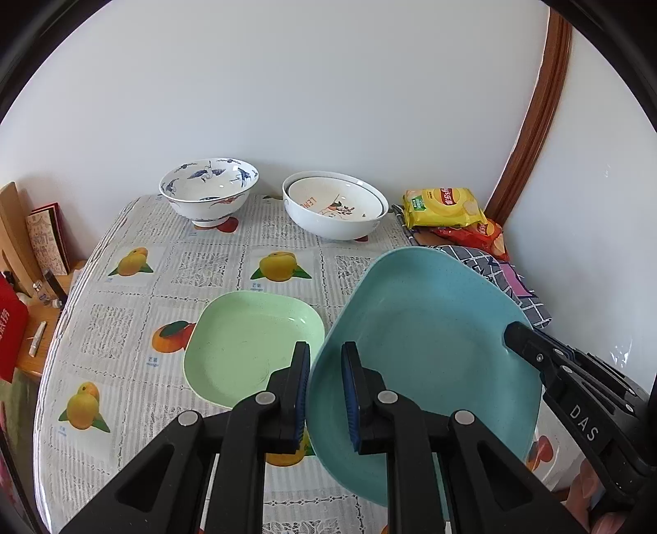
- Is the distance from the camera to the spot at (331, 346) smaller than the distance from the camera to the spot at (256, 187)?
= yes
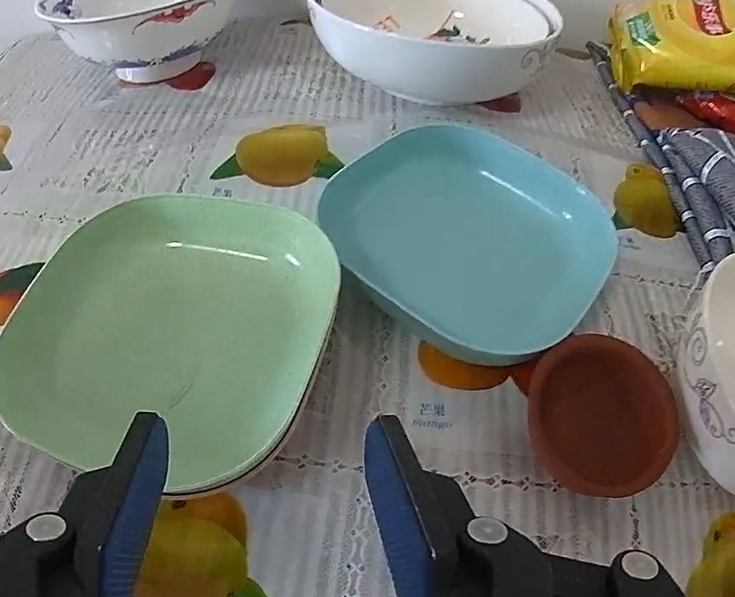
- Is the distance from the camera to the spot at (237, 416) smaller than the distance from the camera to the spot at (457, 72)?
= yes
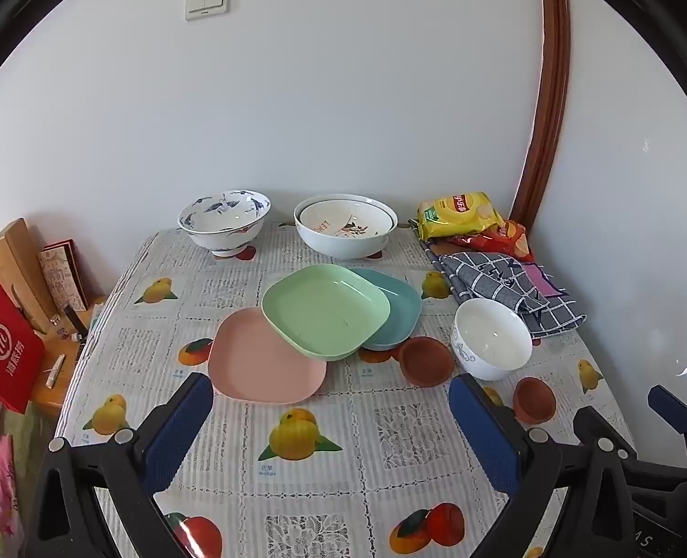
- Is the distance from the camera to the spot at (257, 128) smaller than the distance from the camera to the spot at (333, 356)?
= no
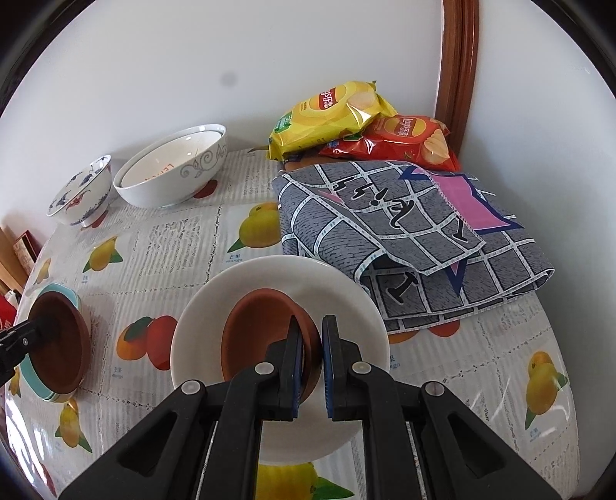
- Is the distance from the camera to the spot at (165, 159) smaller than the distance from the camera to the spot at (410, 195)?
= no
